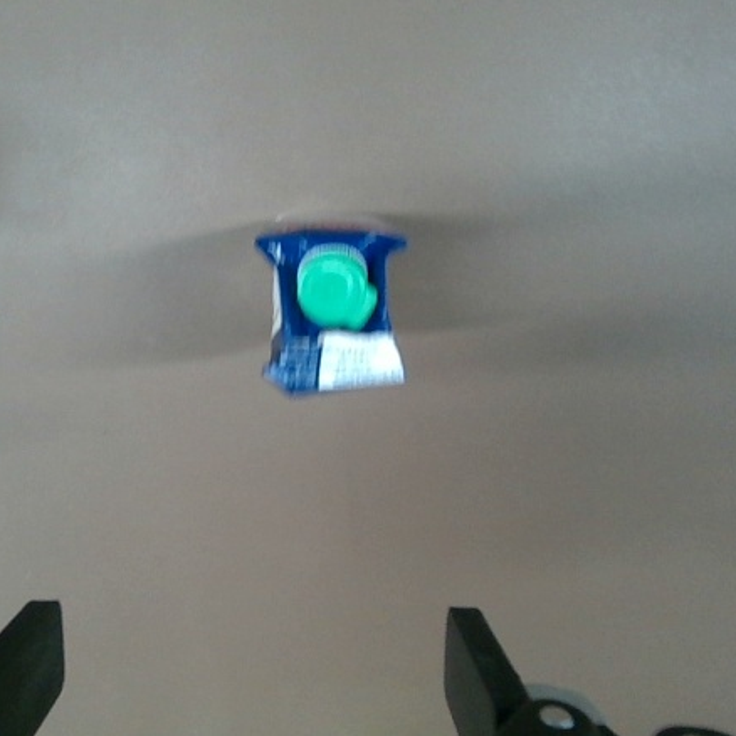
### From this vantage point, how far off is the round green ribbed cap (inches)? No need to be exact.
11 inches

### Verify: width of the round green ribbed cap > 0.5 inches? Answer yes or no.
Yes

